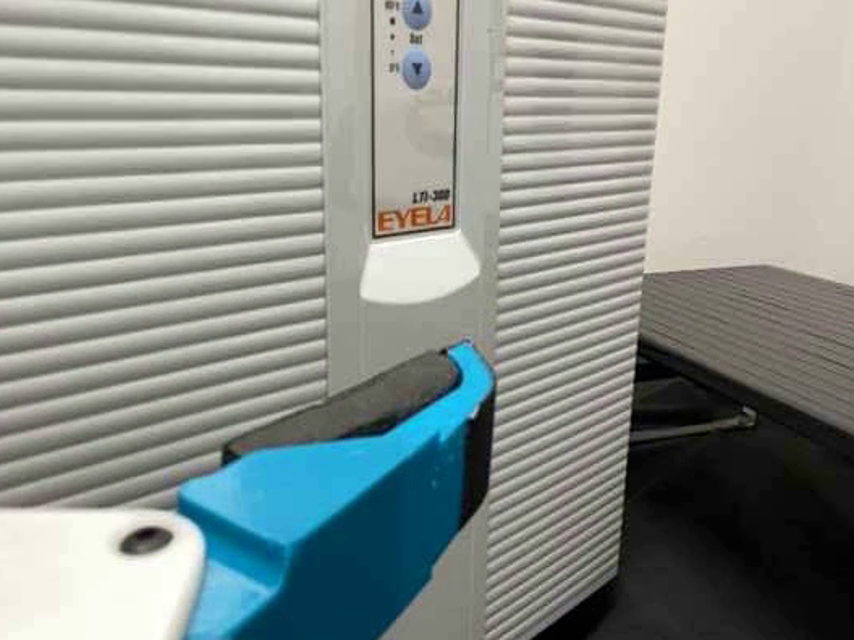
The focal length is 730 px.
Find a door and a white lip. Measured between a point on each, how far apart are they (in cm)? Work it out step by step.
Door: at (97, 204), depth ≈ 18.3 cm
White lip: at (419, 272), depth ≈ 25.0 cm
Offset across the image ≈ 8.7 cm
Depth offset = 25.0 − 18.3 = 6.7 cm
Total distance = √(offset across the image² + depth offset²) = √(8.7² + 6.7²) = 11.0 cm
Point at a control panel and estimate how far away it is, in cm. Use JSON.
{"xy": [414, 107], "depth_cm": 23.8}
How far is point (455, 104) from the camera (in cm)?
24.8
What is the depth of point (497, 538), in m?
0.30
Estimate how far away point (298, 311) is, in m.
0.22
